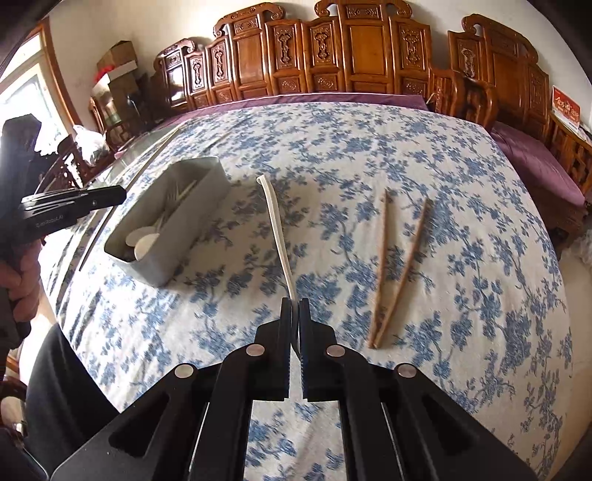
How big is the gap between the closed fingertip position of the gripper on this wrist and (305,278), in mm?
99

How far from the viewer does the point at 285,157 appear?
0.38 metres

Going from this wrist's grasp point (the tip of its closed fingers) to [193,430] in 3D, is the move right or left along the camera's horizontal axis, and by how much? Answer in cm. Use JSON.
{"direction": "left", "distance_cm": 3.2}

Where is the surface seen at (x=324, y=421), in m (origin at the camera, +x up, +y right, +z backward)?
(-0.135, 0.024, -0.141)

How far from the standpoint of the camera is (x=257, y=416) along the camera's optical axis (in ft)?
0.49

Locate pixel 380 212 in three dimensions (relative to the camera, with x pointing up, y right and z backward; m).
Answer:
(0.047, 0.106, -0.266)

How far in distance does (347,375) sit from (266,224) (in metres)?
0.24

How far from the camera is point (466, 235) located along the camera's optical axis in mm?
221

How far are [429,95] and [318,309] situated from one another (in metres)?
1.23

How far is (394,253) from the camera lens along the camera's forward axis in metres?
0.23

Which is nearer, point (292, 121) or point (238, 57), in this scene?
point (292, 121)

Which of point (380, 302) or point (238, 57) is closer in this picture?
point (380, 302)

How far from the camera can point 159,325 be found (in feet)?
0.71

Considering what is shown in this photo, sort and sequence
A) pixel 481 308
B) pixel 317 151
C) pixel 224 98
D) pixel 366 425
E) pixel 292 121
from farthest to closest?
pixel 224 98
pixel 292 121
pixel 317 151
pixel 481 308
pixel 366 425

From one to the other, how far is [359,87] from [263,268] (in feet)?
3.97

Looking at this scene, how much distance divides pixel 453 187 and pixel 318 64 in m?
1.15

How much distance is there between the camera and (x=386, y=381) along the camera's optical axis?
0.07 m

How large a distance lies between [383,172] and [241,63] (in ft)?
4.55

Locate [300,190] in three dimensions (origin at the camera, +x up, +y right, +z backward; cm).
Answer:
(8.4, 0.8, -31.6)

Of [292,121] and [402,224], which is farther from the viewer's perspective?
[292,121]

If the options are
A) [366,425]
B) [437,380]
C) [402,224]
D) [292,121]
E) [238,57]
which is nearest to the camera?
[366,425]

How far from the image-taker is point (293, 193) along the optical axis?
314mm

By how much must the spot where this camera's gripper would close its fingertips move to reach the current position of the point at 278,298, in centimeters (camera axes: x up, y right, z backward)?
(-1.1, -1.6, -8.9)

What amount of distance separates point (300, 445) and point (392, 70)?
1378mm

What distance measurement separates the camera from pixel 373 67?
856 mm

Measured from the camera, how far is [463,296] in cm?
17.9

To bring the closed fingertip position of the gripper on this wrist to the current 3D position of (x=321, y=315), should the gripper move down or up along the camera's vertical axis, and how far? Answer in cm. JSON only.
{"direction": "down", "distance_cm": 2.3}
